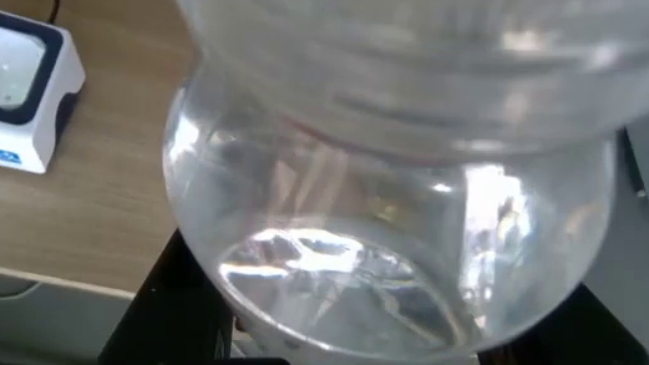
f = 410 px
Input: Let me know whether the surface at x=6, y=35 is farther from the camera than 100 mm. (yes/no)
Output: Yes
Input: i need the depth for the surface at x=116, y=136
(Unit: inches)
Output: 15.5
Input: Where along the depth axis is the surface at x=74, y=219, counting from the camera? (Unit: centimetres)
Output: 35.3
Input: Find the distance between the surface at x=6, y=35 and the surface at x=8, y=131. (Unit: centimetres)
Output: 8.9
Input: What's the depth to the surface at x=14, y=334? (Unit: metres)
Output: 0.816
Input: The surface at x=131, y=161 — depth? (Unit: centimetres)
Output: 39.1
